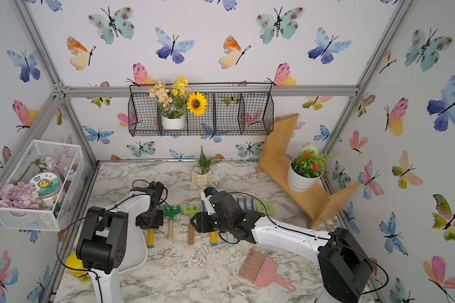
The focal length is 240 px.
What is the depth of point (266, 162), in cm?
112.1
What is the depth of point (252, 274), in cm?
86.6
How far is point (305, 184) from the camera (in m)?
0.959
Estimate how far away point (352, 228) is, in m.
1.038
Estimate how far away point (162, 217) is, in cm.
90.6
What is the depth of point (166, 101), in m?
0.854
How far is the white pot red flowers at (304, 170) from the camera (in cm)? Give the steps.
Actual size: about 18.3 cm
Edges: (291, 189), (318, 150)
Size in the image = sqrt((318 - 291)^2 + (189 - 150)^2) = 47 px
Depth = focal length * actual size / size in the image = 240 * 18.3 / 47 = 93.4 cm
